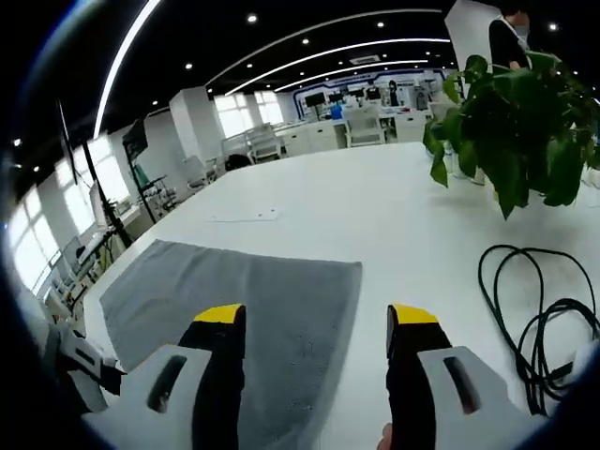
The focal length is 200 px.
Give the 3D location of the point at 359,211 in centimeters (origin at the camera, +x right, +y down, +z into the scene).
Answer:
(9.9, -1.6, 39.0)

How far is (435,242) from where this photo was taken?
25.8cm

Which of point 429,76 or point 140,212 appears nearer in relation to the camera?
point 140,212

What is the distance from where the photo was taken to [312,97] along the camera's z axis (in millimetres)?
5084

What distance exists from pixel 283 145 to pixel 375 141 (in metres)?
1.37

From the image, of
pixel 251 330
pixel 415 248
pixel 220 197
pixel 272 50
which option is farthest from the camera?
pixel 272 50

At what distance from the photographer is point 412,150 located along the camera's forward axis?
2.160 ft

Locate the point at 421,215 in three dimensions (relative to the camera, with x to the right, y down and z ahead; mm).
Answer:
(203, -8, 323)

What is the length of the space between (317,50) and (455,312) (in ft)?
18.70

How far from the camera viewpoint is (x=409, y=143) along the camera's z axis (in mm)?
747

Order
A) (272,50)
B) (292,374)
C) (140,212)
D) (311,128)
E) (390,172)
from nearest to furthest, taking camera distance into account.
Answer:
(292,374) < (390,172) < (140,212) < (311,128) < (272,50)

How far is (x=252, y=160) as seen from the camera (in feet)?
8.64

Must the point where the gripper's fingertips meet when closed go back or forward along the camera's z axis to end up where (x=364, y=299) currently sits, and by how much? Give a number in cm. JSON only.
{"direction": "forward", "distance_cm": 9.1}

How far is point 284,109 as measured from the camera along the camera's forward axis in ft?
19.57

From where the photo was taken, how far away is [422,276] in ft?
0.71

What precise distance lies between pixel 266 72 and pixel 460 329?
620.9 centimetres

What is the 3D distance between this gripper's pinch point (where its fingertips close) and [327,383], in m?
0.10

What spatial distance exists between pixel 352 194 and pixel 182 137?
4.90 metres

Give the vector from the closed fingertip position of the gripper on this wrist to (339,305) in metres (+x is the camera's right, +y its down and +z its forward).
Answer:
(0.024, 0.047, 0.093)

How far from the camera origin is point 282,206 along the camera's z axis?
506 millimetres

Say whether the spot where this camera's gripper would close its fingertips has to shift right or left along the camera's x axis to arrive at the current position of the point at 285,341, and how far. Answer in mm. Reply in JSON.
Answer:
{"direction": "left", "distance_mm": 39}

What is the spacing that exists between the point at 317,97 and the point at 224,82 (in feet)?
9.03

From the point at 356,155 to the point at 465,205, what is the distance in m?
0.53

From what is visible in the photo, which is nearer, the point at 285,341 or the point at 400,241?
the point at 285,341

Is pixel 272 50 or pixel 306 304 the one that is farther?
pixel 272 50

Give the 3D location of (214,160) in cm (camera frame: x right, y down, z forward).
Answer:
(-198.7, -121.5, 366.2)

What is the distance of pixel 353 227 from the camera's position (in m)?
0.35
